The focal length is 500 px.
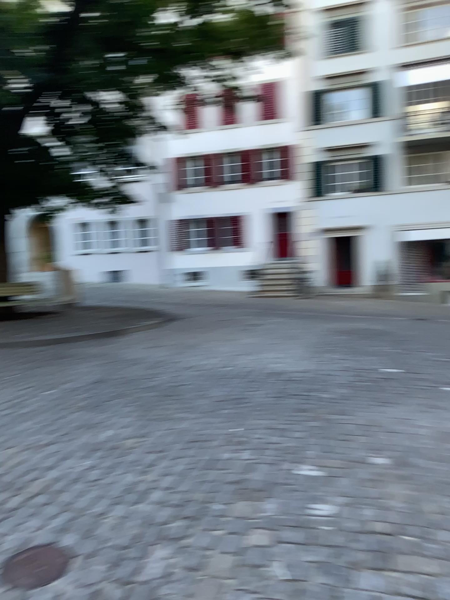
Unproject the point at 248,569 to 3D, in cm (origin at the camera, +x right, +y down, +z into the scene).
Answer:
(10, 117, 210)

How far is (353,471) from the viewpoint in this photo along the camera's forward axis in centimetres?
302

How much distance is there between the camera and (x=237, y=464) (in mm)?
3137

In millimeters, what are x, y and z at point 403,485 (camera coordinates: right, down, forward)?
(1021, 1093, 2830)

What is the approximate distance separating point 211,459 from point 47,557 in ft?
4.07

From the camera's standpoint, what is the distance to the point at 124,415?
4.18 meters

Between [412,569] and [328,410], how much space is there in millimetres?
2144

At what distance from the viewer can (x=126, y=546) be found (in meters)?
2.27

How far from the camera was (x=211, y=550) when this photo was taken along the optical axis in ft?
7.32

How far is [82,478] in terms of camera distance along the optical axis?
117 inches

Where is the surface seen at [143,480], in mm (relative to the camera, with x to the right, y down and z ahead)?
(-478, 1103, 2928)

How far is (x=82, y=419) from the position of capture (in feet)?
13.4

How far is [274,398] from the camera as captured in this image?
15.0 feet

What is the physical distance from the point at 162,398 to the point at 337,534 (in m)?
2.59

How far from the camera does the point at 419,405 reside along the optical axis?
4344mm
